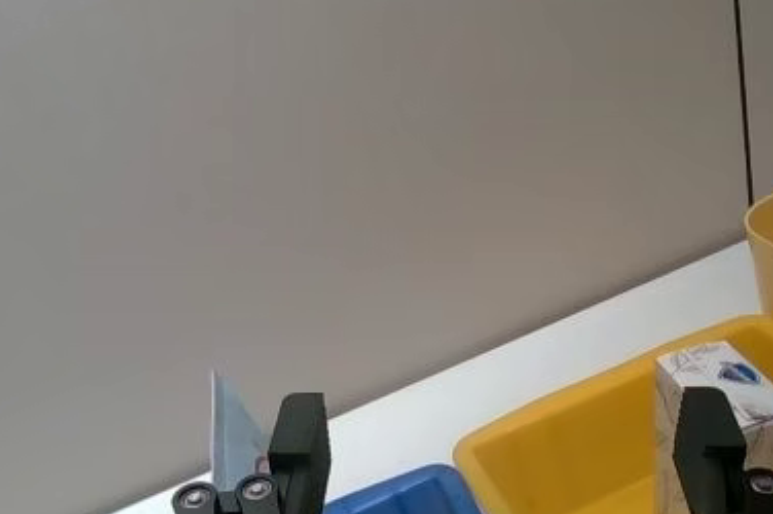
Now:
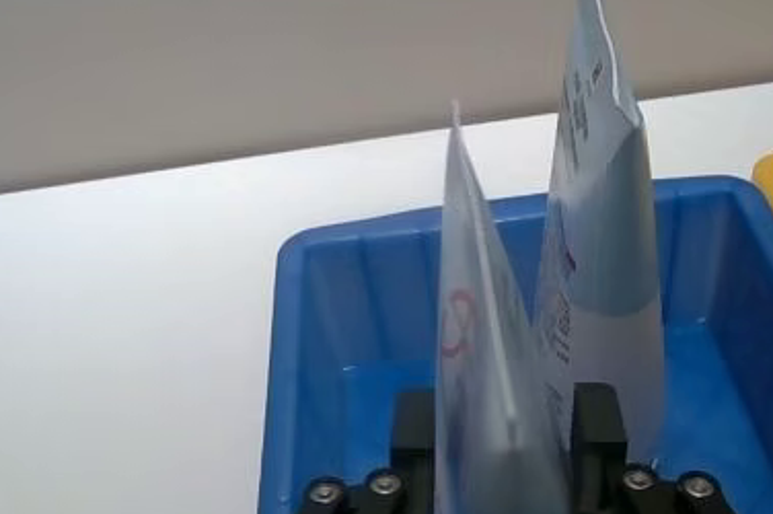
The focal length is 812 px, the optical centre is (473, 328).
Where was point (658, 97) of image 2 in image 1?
[416, 381]
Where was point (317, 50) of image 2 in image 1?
[106, 428]
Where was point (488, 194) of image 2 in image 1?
hidden
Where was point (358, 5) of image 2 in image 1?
[132, 384]
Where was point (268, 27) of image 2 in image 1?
[57, 423]
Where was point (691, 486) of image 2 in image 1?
on the gripper
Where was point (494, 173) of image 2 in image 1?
hidden
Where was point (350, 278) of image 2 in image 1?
out of view
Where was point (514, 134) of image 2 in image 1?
hidden
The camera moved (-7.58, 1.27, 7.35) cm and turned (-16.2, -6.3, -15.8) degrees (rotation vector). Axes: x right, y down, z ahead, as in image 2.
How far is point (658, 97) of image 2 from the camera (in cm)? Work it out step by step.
Match in image 1: (416, 381)
Lens distortion: small
With the camera's turn undone = (416, 381) rotated by (16.2, 6.3, 15.8) degrees = (524, 146)
Parallax in x = 524 - 658 = -134 px
Pixels from centre = 524 - 473 = 51 px
Depth = (focal length * move right - pixels from centre * move ahead) / parallax = (812 * (-7.58) - 51 * 7.35) / (-134) = (-6154.96 - 374.85) / (-134) = -6529.81 / (-134) = 48.7 cm
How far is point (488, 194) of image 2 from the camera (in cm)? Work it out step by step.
Match in image 1: hidden, so can't triangulate
Estimated depth ~ 42.5 cm
